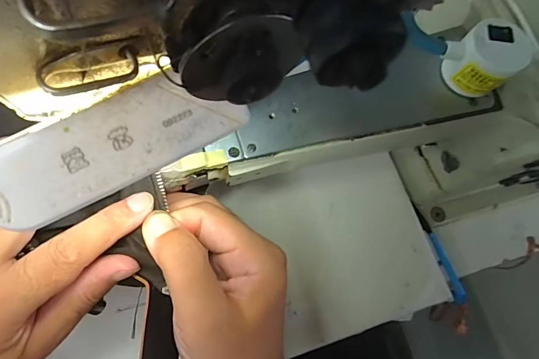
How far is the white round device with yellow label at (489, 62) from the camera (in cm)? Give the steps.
Opposite edges: (443, 81), (524, 31)
True span ≈ 5.8 cm
Apparent span = √((524 - 443)² + (81 - 31)²) = 95 px
Focal length ≈ 380 px
Depth = focal length · true span / apparent span = 380 · 5.8 / 95 = 23.2 cm
